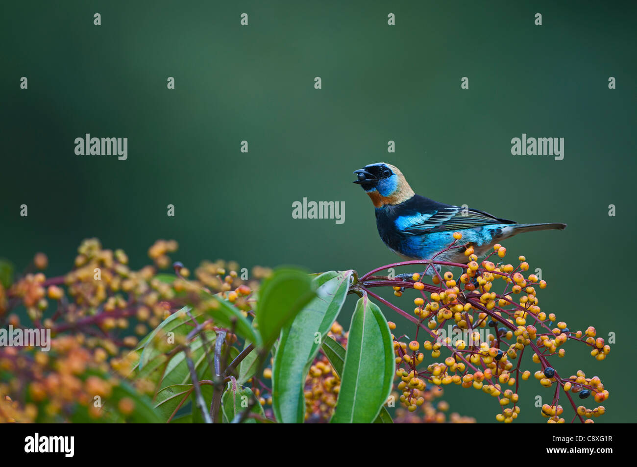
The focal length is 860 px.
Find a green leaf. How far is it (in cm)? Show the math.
Location: (305, 345)
Opposite edges: (277, 420), (334, 271)
Apparent size = sqrt((334 - 277)^2 + (420 - 271)^2) = 160 px
True size ≈ 8.6 cm
Distance from the camera = focal length * true size / apparent size = 860 * 8.6 / 160 = 46.2 cm
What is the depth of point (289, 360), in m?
0.457
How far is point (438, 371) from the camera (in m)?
0.492
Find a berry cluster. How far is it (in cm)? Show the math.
Location: (479, 345)
Opposite edges: (359, 280), (607, 391)
Apparent size = sqrt((607 - 359)^2 + (391 - 280)^2) = 272 px
True size ≈ 16.4 cm
Distance from the camera = focal length * true size / apparent size = 860 * 16.4 / 272 = 51.9 cm
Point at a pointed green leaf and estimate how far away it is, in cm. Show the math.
Location: (365, 365)
Opposite edges: (358, 422), (374, 303)
Apparent size = sqrt((374 - 358)^2 + (422 - 303)^2) = 120 px
True size ≈ 6.5 cm
Distance from the camera = focal length * true size / apparent size = 860 * 6.5 / 120 = 46.6 cm
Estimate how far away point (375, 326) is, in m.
0.488
